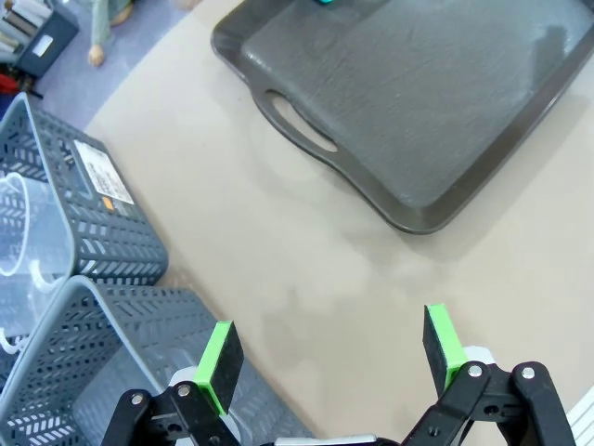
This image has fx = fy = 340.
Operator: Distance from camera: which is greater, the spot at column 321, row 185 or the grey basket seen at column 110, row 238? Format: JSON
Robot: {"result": "spot at column 321, row 185"}
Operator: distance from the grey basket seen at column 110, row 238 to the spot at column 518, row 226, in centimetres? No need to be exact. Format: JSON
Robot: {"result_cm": 33}
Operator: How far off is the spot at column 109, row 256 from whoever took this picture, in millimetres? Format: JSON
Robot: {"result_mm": 225}
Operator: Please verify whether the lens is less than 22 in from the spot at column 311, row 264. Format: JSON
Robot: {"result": true}
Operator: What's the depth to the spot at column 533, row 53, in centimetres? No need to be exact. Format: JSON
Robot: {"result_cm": 23}
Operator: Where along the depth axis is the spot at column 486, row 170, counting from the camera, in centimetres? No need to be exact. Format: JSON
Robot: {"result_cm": 23}
